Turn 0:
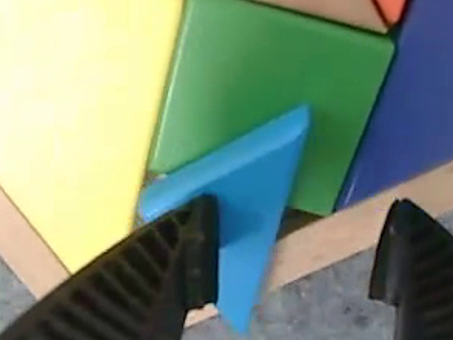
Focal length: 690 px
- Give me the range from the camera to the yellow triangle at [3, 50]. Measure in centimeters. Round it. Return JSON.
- {"result_cm": 12}
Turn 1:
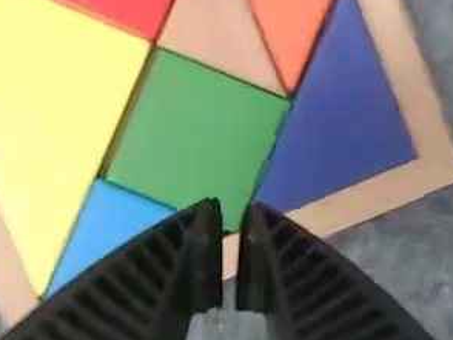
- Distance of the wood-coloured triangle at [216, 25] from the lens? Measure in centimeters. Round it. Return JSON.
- {"result_cm": 17}
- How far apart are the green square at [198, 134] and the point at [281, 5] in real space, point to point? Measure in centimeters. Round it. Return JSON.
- {"result_cm": 4}
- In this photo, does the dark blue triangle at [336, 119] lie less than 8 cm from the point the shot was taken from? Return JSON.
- {"result": false}
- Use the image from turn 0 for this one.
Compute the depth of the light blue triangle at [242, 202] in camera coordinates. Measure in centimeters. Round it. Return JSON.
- {"result_cm": 12}
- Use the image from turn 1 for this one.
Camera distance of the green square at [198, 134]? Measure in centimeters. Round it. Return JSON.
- {"result_cm": 18}
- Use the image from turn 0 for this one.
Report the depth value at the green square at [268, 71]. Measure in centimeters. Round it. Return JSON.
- {"result_cm": 12}
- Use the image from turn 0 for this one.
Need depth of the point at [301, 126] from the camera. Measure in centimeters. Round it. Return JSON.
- {"result_cm": 12}
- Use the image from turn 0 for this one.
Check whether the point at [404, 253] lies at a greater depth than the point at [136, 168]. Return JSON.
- {"result": false}
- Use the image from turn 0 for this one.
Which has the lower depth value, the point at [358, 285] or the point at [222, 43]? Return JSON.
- {"result": "point at [222, 43]"}
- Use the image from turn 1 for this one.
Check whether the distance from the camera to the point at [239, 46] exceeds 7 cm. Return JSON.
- {"result": true}
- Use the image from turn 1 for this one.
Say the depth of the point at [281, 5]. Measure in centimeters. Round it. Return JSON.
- {"result_cm": 17}
